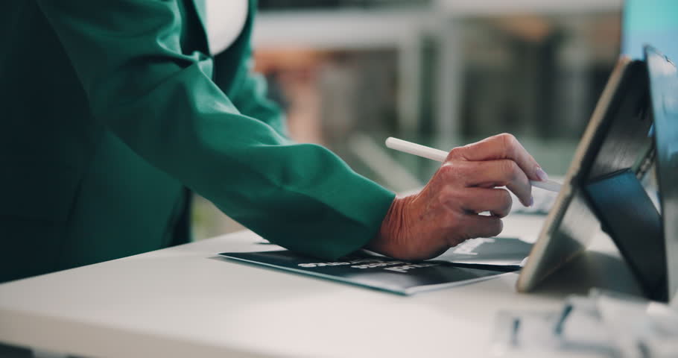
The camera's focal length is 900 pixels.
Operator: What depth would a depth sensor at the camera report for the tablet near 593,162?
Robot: 67.4 cm.
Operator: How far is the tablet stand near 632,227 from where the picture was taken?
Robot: 73.9 cm.
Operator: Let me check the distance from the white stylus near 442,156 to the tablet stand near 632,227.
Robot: 18.5 cm.
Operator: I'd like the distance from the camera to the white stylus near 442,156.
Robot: 83.8 cm.
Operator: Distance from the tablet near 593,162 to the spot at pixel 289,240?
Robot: 29.7 cm.
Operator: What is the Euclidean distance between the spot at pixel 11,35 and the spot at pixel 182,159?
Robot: 30.9 cm.
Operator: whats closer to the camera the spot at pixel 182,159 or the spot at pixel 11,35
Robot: The spot at pixel 182,159.
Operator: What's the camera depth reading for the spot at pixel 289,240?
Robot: 84.0 cm.
